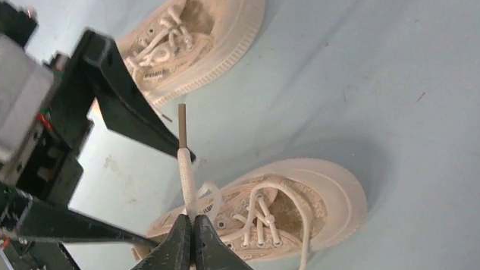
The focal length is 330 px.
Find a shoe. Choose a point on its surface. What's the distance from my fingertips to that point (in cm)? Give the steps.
Where the fingertips would meet: pixel (193, 220), depth ≈ 14.9 cm
Shoe: pixel (302, 192), depth ≈ 31.1 cm
Forward = object depth − fingertip depth = 31.1 − 14.9 = 16.2 cm
Right of the fingertips ≈ 10.3 cm
Down from the fingertips ≈ -0.7 cm
Distance = √(forward² + right² + down²) = √(16.2² + 10.3² + (-0.7)²) = 19.2 cm
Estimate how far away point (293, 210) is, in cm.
32.6
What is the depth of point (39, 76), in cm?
12.9
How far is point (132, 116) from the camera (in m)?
0.23
